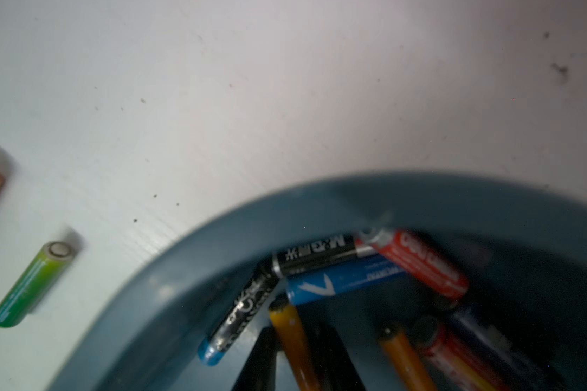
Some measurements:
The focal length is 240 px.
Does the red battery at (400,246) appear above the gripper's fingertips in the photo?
Yes.
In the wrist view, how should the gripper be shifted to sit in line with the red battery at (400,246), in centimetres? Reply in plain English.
3.3 centimetres right and 4.5 centimetres up in the tool frame.
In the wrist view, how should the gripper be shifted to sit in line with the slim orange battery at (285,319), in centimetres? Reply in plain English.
0.3 centimetres left and 1.7 centimetres up in the tool frame.
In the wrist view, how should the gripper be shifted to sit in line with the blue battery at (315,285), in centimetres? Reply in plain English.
0.8 centimetres right and 3.0 centimetres up in the tool frame.
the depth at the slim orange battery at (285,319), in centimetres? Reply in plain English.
It's roughly 8.4 centimetres from the lens.
